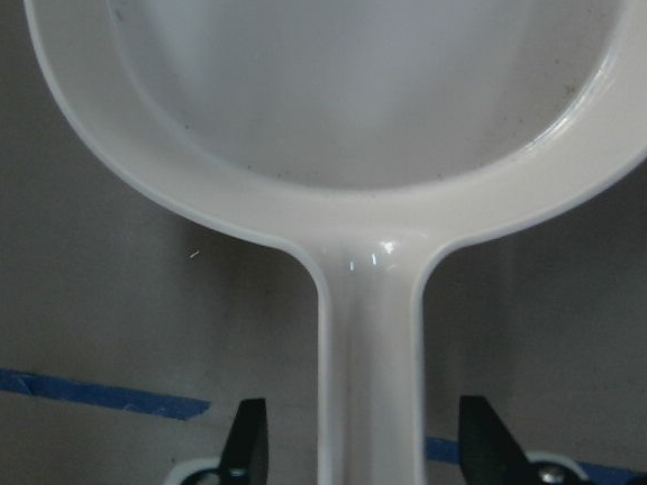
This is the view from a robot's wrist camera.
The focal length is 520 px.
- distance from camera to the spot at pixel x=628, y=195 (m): 0.204
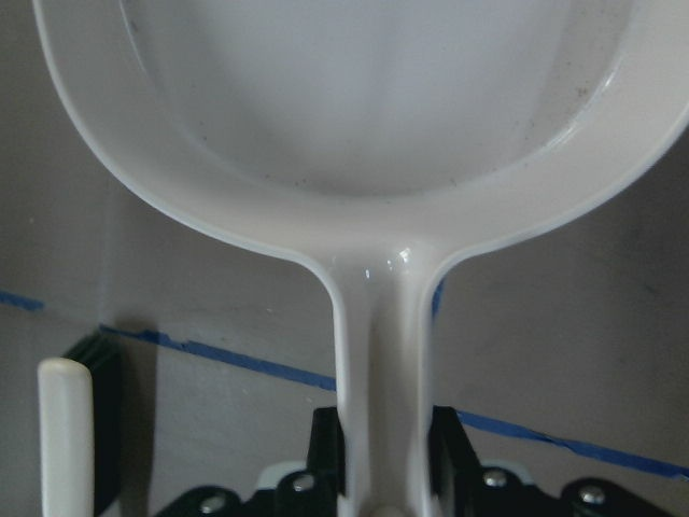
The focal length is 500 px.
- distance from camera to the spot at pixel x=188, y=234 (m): 0.362
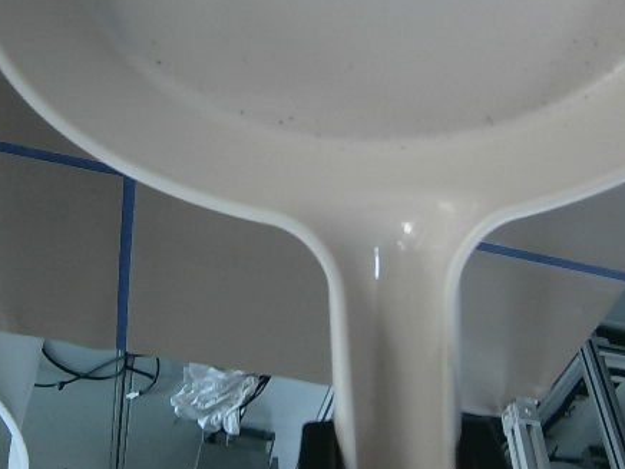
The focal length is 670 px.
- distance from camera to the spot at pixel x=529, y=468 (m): 0.746
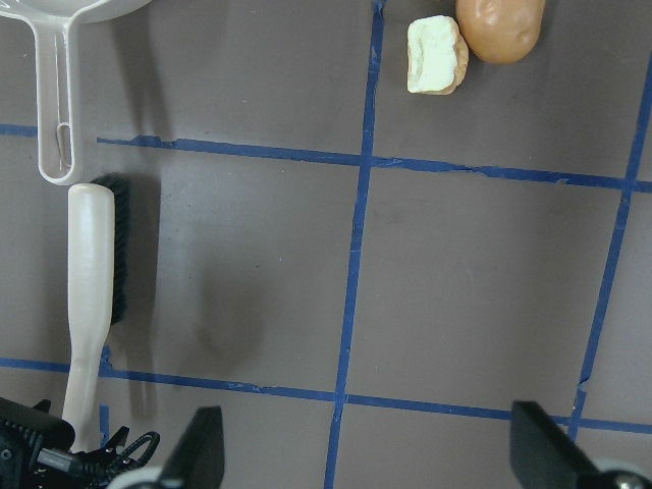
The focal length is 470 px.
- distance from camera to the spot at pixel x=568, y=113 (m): 0.413
